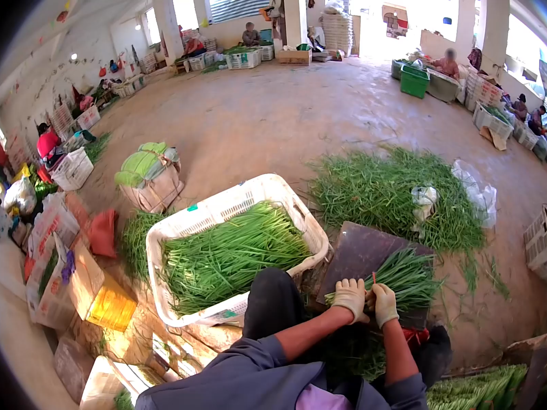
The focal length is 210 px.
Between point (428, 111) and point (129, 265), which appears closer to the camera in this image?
point (129, 265)

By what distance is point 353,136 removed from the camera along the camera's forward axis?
1659mm

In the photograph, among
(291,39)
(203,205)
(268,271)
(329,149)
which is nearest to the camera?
(268,271)

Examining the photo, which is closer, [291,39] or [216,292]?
[216,292]

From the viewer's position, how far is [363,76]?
2.689 meters

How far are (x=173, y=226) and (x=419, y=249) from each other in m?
1.085

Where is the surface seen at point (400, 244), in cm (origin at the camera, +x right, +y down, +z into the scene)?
(52.9, 16.4, 75.0)

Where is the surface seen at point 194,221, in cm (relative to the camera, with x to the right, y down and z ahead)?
(-36.7, 7.7, 92.2)

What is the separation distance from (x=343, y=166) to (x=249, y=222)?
0.819m

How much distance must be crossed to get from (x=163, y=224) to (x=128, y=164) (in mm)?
640

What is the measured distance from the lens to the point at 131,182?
1.111 metres

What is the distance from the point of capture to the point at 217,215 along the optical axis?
96.3 centimetres

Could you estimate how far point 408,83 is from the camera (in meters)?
2.032

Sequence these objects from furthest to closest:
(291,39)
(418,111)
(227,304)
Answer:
1. (291,39)
2. (418,111)
3. (227,304)

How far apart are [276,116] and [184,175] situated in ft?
3.380

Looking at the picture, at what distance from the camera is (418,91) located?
2.124 m

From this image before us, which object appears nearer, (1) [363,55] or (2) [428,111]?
(2) [428,111]

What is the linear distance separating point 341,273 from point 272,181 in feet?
1.644

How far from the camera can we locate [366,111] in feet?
6.353

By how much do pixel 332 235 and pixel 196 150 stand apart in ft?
4.575

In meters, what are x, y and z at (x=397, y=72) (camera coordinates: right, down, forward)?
(2.054, -2.273, 2.573)

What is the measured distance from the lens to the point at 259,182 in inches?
37.34

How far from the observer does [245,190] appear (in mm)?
943
